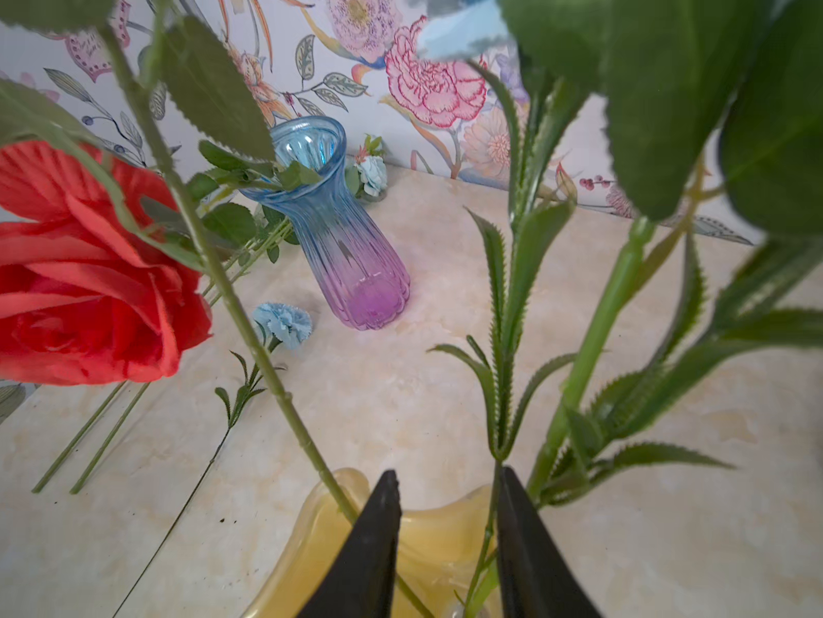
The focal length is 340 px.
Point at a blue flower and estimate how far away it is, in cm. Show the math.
Location: (284, 320)
Endpoints: (261, 304), (307, 337)
Size in pixels = √((307 − 261)² + (337 − 304)²) = 57 px
Actual size ≈ 7.0 cm
Distance = focal length × actual size ÷ size in pixels = 340 × 7.0 ÷ 57 = 41.8 cm
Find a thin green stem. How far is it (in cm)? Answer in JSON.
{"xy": [95, 460], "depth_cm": 42.5}
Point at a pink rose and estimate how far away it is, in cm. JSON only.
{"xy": [438, 88], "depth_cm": 46.1}
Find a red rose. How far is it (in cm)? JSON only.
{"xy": [85, 310], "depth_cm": 11.7}
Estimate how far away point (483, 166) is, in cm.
52.2
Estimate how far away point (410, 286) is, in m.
0.47
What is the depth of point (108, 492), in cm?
40.6
